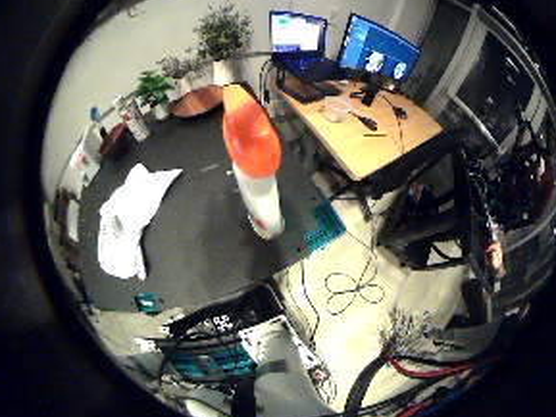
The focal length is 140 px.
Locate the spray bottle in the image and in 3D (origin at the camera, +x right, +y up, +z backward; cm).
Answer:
(258, 168), at (-1.3, 2.6, -9.5)

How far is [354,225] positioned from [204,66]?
1.527m

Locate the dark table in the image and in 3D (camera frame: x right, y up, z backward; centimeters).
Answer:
(199,225), at (-19.1, -4.7, -33.8)

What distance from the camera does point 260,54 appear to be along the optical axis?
0.516 metres

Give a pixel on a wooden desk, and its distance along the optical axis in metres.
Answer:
(372, 135), 0.471 metres

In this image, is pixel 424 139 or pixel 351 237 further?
pixel 351 237

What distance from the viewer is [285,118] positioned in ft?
3.275

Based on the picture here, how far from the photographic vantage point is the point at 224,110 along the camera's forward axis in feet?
1.647

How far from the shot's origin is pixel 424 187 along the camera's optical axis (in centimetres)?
99.7

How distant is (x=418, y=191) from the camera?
991 mm

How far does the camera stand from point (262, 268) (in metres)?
0.309

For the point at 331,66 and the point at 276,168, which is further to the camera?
the point at 331,66

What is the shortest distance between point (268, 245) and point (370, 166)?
1.343 feet

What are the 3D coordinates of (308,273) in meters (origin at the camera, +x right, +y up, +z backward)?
(0.211, -0.492, -1.036)

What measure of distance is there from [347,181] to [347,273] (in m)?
0.837

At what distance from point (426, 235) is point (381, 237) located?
1.569 ft

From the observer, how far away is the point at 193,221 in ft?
1.119

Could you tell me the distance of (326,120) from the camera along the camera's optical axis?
496 mm

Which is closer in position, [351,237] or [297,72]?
[297,72]

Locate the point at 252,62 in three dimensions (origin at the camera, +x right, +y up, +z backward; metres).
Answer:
(-0.184, 0.787, -0.550)
